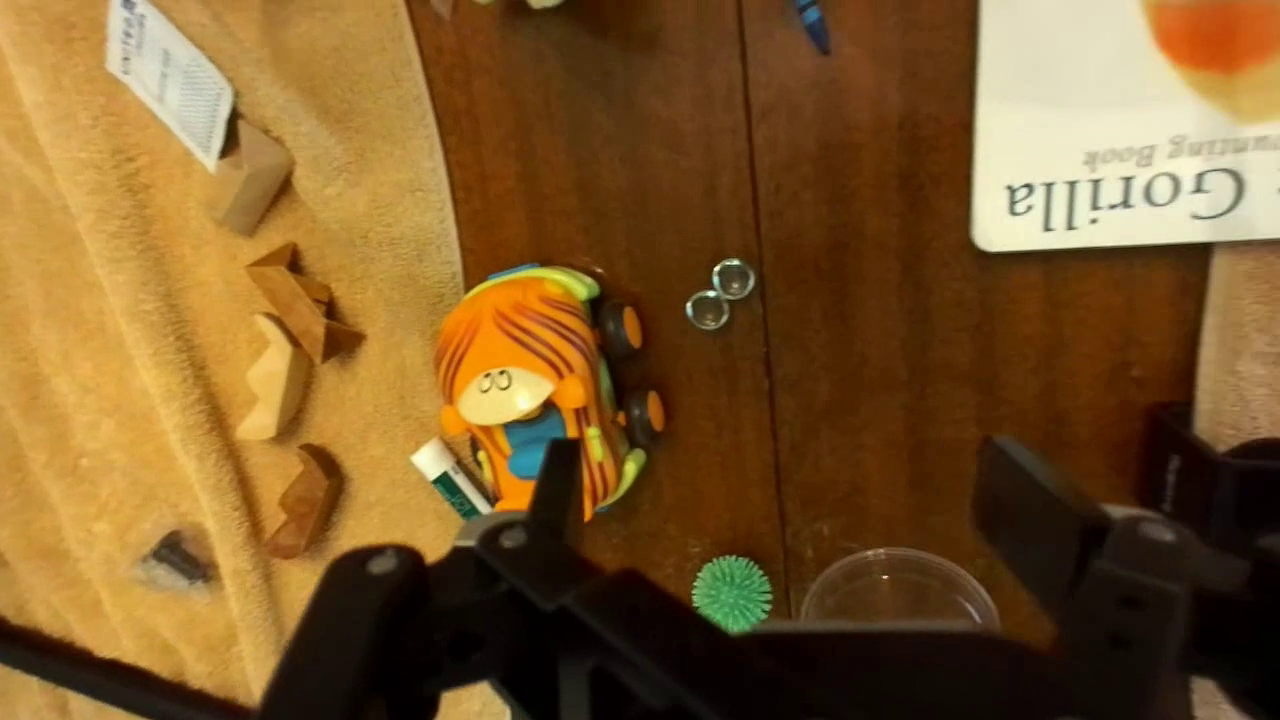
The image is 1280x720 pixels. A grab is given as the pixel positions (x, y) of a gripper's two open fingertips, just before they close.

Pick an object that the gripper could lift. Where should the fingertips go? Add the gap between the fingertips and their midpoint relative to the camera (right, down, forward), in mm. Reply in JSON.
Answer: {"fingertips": [[283, 481], [350, 518]], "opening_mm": 45, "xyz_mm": [-188, 77, 421]}

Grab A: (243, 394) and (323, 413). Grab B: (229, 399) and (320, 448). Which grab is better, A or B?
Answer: A

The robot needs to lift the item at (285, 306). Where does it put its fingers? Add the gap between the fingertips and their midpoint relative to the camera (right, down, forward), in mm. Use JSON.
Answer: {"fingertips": [[245, 313], [386, 365]], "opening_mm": 86, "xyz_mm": [-176, -14, 393]}

